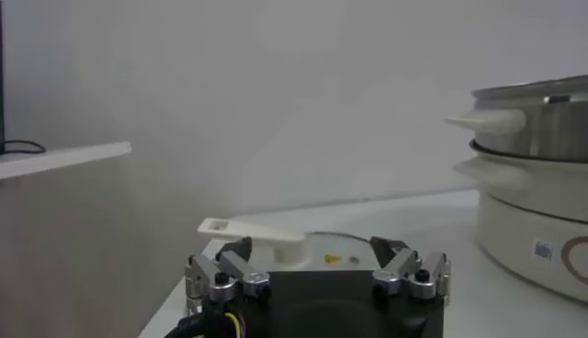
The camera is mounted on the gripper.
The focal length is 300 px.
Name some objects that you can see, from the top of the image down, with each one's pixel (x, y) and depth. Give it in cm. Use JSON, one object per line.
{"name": "metal steamer pot", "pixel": [548, 120], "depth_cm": 28.1}
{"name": "white shelf", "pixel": [11, 165], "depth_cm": 32.7}
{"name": "white electric pot", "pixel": [559, 189], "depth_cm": 28.3}
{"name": "white electric pot", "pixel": [552, 253], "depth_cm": 29.6}

